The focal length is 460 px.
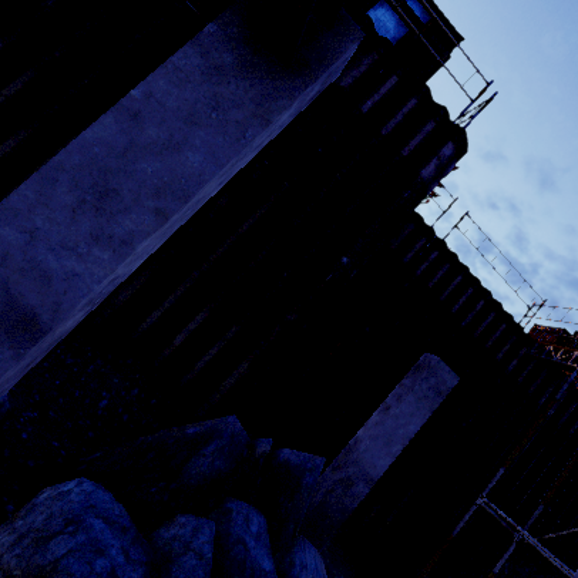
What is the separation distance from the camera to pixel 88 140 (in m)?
2.50

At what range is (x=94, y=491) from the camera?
4013 millimetres

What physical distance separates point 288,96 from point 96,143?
3.50 feet

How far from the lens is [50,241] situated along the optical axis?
8.17 ft

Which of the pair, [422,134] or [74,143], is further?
[422,134]

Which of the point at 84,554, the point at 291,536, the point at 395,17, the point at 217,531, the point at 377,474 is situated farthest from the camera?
the point at 395,17

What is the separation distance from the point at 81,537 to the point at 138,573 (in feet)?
1.61

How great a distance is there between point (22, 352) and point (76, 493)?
1.98 m

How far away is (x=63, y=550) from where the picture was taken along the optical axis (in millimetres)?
3401

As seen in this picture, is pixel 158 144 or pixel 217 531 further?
pixel 217 531

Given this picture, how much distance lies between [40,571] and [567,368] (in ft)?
43.6

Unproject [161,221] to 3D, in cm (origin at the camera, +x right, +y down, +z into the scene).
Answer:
(-67, -38, 257)

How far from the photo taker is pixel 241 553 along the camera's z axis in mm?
4468

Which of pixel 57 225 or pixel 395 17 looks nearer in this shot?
pixel 57 225

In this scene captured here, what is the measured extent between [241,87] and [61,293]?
1466mm

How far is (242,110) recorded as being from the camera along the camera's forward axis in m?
2.60

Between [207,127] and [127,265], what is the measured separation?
902 mm

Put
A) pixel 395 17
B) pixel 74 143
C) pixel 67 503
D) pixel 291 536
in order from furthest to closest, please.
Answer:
pixel 395 17 → pixel 291 536 → pixel 67 503 → pixel 74 143

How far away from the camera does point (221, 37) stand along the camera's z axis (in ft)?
8.43

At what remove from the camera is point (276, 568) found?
5.13m

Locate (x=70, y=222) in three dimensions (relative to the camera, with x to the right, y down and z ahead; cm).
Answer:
(-110, -35, 250)

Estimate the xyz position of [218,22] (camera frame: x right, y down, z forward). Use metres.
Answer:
(-0.38, -1.50, 2.56)

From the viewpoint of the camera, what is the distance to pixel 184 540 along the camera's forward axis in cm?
414
